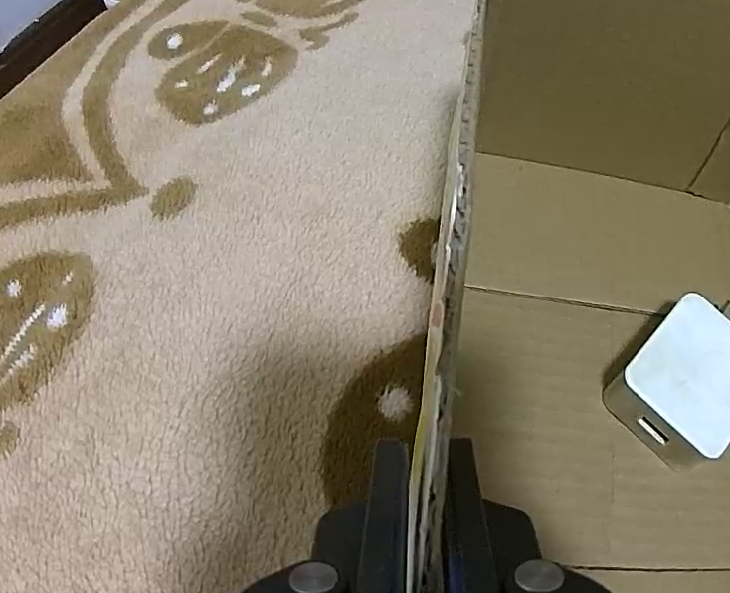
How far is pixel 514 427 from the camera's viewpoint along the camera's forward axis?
0.200 m

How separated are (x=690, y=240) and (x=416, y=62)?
17.0 centimetres

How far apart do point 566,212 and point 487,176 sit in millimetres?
36

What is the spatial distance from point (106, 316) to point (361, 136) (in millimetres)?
140

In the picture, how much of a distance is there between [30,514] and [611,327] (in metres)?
0.226

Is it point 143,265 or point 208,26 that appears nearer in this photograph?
point 143,265

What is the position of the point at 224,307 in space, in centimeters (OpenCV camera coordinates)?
(-5.4, 0.4, 23.3)

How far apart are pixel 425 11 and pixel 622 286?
0.217 meters

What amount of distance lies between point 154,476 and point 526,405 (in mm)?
131

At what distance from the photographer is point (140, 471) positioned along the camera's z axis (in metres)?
0.198

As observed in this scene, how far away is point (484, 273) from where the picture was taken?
0.228 metres

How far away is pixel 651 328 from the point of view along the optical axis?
0.217 m

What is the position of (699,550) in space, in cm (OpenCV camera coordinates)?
(11.4, 8.8, 17.6)

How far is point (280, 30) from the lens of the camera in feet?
1.122

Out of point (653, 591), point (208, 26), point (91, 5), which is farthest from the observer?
point (91, 5)

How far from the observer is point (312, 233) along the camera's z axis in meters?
0.251

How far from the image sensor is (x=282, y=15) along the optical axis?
35.4 cm

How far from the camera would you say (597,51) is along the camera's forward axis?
0.198 meters

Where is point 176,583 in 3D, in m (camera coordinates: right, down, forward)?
(-0.063, 0.092, 0.177)

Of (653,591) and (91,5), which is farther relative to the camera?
(91,5)

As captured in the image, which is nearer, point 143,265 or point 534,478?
point 534,478

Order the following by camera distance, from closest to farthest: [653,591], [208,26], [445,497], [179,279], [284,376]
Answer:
[445,497] < [653,591] < [284,376] < [179,279] < [208,26]

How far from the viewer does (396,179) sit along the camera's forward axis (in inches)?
10.44
